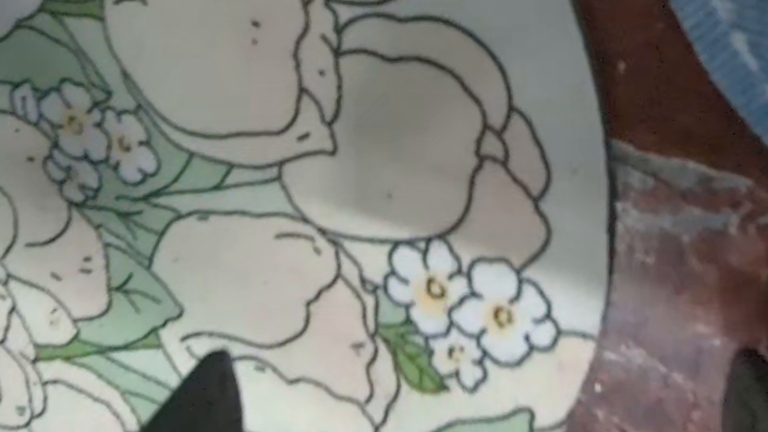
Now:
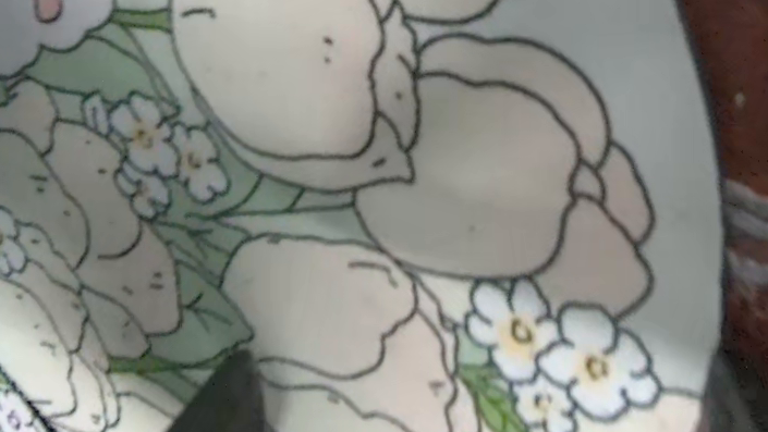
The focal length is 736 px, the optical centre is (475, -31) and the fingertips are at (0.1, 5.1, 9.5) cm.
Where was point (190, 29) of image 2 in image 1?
[121, 17]
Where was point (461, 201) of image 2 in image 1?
[379, 169]
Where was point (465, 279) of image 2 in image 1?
[384, 242]
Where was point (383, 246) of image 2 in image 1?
[307, 216]
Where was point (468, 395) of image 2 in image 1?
[388, 353]
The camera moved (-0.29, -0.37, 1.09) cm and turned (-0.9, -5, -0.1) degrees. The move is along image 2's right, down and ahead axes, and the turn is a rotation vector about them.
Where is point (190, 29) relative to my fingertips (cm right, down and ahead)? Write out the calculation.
Same point in image 1: (121, 17)
Lens distortion: small
Without the rotation = (121, 17) rotated by (0.9, 5, 0.1) degrees = (197, 3)
Shift in y = 3 − 29 = -26 px
Pixels from centre = 3 − (-31) = 34 px
Depth = (focal length × move down − pixels from centre × move ahead) / shift = (736 × (-0.37) − 34 × 1.09) / (-26) = (-272.32 − 37.06) / (-26) = -309.38 / (-26) = 11.9 cm
Right of the camera = (x − centre x) × depth / focal length = (190 − 475) × 11.9 / 736 = -4.6 cm
Down from the camera = (y − centre y) × depth / focal length = (29 − (-31)) × 11.9 / 736 = 1.0 cm
Offset = (right, down, depth) − fingertips = (-4.6, 1.0, 11.9) − (0.1, 5.1, 9.5) = (-4.7, -4.1, 2.4) cm
Would the fingertips close on that exact spot? no
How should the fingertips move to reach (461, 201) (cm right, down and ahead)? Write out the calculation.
Same point in image 1: (379, 169)
Lens distortion: small
Without the rotation = (379, 169) rotated by (0.9, 5, 0.1) degrees = (444, 155)
Shift in y = 155 − 201 = -46 px
Pixels from centre = 155 − (-31) = 186 px
Depth = (focal length × move down − pixels from centre × move ahead) / shift = (736 × (-0.37) − 186 × 1.09) / (-46) = (-272.32 − 202.74) / (-46) = -475.06 / (-46) = 10.3 cm
Right of the camera ≈ -0.2 cm
Down from the camera ≈ 3.0 cm
Offset = (right, down, depth) − fingertips = (-0.2, 3.0, 10.3) − (0.1, 5.1, 9.5) = (-0.3, -2.1, 0.8) cm
Would the fingertips close on that exact spot? no
